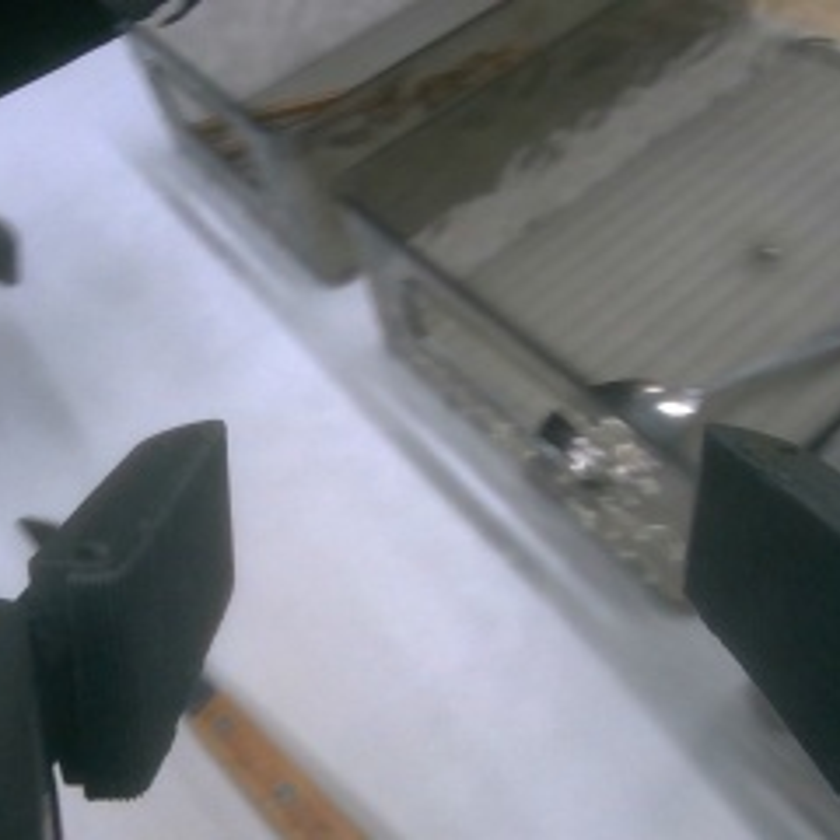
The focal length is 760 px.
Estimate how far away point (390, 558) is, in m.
0.246
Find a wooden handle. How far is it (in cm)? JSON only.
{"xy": [281, 789], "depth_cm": 20.4}
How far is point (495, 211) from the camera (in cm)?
29.1
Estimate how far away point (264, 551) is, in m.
0.255
